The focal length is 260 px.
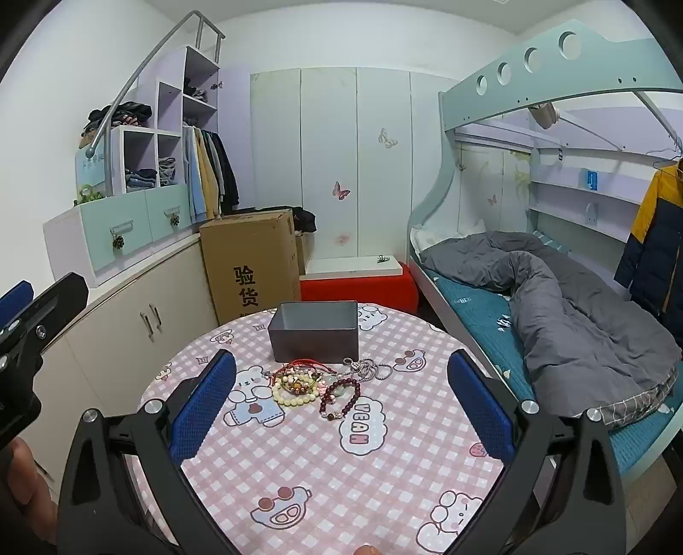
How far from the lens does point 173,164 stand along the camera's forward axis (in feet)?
3.678

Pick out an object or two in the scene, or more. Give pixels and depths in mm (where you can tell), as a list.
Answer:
- grey duvet [568, 308]
- open grey box [314, 330]
- bunk bed [478, 308]: 1094 mm

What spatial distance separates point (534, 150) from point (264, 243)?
224.7 centimetres

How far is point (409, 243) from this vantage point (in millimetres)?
1893

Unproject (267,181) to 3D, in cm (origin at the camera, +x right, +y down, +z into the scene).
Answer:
(-52.3, -69.4, 175.3)

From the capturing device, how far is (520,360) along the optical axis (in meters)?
0.728

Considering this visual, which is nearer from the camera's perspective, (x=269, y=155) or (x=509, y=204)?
(x=269, y=155)

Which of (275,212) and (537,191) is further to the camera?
(537,191)

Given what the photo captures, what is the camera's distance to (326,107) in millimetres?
1570

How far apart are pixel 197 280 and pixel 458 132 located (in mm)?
1963

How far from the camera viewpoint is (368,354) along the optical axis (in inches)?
17.26

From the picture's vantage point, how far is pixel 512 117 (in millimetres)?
1522

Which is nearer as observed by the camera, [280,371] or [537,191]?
[280,371]

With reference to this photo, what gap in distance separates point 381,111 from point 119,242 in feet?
5.754

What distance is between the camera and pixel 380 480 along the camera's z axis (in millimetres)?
221

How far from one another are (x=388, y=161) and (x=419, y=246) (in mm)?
647

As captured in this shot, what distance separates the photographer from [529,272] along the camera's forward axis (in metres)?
0.954

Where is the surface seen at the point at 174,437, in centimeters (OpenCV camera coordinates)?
(-5.0, 4.8, 5.7)
